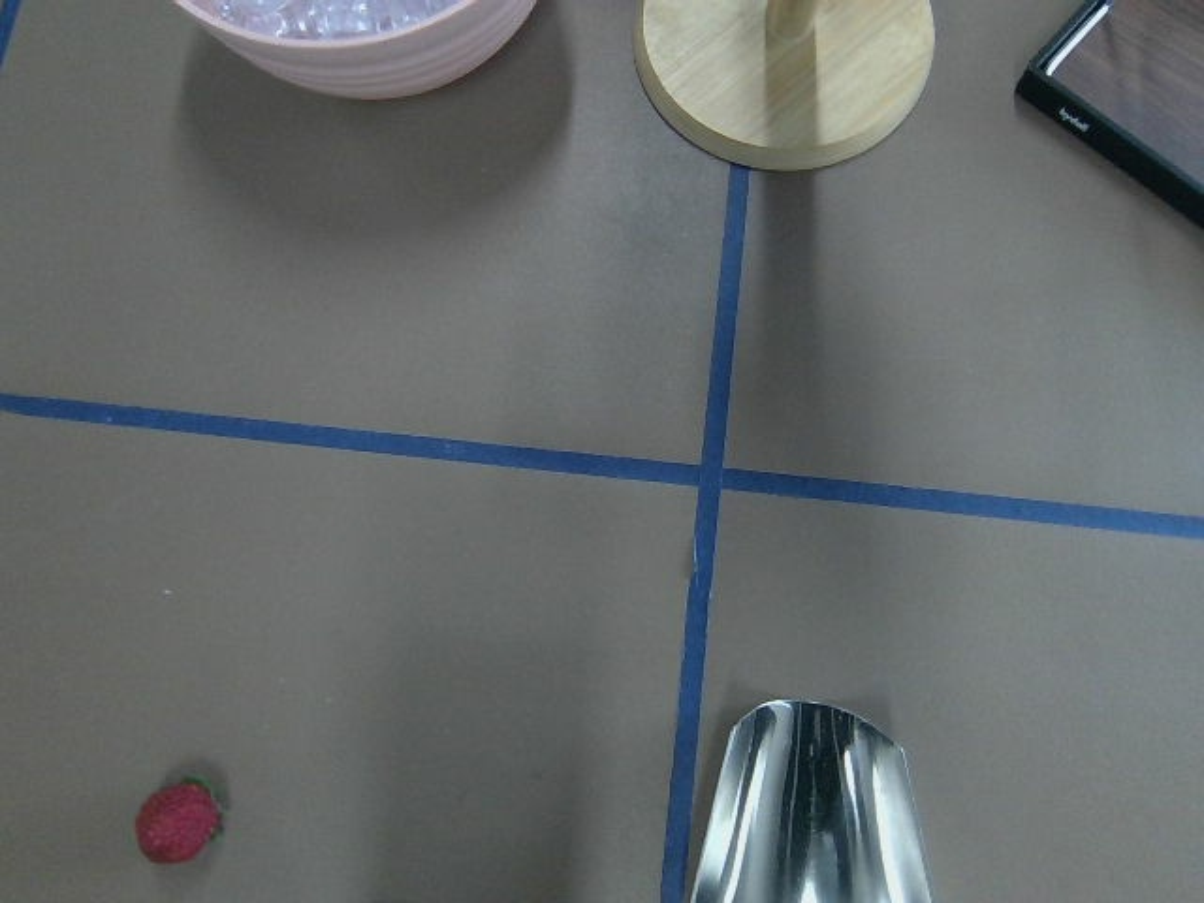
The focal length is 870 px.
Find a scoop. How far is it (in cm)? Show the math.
Position in the image: (809, 807)
Edges: (713, 801), (913, 801)
Apparent size = 913 - 713 = 200 px
True size: about 8.4 cm
Distance = focal length * true size / apparent size = 870 * 8.4 / 200 = 36.5 cm
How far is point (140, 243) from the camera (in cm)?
44.0
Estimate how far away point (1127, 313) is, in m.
0.418
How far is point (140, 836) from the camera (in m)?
0.356
